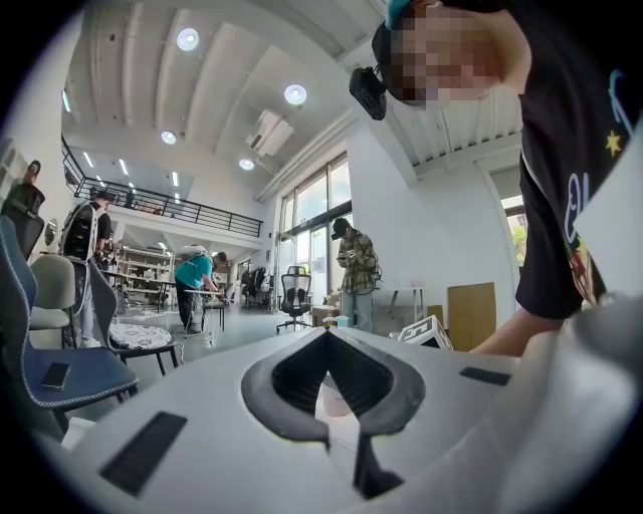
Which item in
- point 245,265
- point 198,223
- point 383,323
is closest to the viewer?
point 383,323

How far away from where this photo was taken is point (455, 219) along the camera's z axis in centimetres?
163.5

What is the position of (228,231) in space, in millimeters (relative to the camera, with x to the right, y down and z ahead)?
(-3501, -808, 4990)

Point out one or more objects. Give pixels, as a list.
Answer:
- high ceiling [132,80]
- mezzanine railing [166,204]

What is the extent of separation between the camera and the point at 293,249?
4582mm

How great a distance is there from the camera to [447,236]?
1.70m

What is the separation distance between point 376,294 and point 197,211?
6174 millimetres

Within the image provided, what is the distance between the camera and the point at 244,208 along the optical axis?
565.8 cm

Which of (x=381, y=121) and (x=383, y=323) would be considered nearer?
(x=381, y=121)

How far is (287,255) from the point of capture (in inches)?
175.07

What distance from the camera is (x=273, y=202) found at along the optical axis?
564.5 cm

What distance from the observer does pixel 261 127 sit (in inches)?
133.01

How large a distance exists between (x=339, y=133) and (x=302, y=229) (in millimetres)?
2869

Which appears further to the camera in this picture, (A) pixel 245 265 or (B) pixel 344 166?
(A) pixel 245 265

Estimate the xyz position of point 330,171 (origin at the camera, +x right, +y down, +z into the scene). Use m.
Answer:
(0.170, -2.369, 4.035)

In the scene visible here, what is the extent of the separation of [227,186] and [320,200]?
13.356 ft

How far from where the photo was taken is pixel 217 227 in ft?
16.11

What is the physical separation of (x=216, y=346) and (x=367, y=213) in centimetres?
303.5
